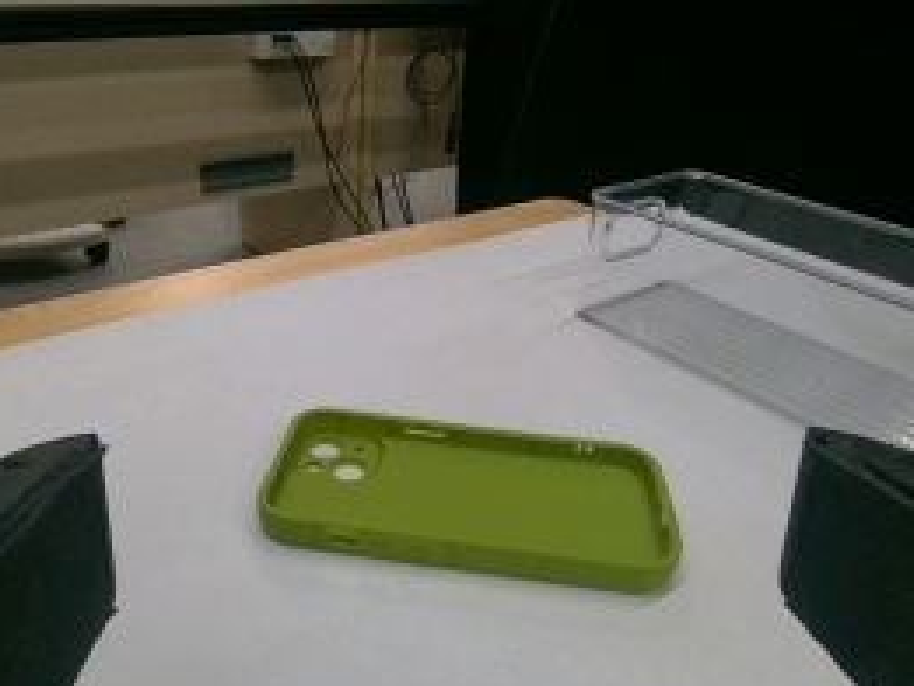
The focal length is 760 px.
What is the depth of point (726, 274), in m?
0.371
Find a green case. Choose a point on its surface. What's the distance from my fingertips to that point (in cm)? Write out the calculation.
Where the fingertips would meet: at (433, 469), depth ≈ 11.4 cm
Green case: at (397, 488), depth ≈ 30.3 cm
Forward = object depth − fingertip depth = 30.3 − 11.4 = 18.9 cm
Right of the fingertips ≈ 0.2 cm
Down from the fingertips ≈ 2.0 cm
Straight-line distance = √(forward² + right² + down²) = √(18.9² + 0.2² + 2.0²) = 19.0 cm
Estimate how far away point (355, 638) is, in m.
0.240
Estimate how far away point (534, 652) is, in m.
0.238
